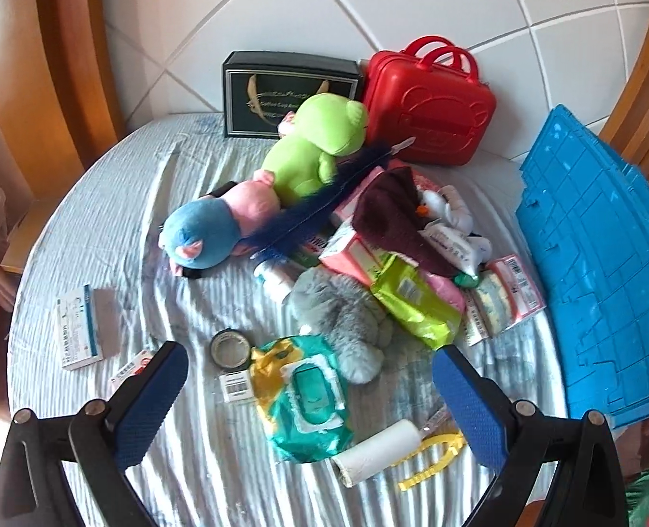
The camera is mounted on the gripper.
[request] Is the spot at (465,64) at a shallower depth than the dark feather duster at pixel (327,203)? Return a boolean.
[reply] false
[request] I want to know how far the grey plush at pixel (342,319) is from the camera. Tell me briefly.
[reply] 0.343m or so.
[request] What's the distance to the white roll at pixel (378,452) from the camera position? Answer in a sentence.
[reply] Its depth is about 0.280m.
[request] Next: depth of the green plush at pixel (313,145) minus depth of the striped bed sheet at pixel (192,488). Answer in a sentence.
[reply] The green plush at pixel (313,145) is 0.172m farther back.
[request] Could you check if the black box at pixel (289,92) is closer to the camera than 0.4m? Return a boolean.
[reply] false
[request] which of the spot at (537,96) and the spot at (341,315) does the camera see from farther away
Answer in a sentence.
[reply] I think the spot at (537,96).
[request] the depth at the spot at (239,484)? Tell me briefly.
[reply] 0.266m or so.
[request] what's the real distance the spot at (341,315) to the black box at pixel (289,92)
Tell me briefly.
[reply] Roughly 0.445m in a straight line.
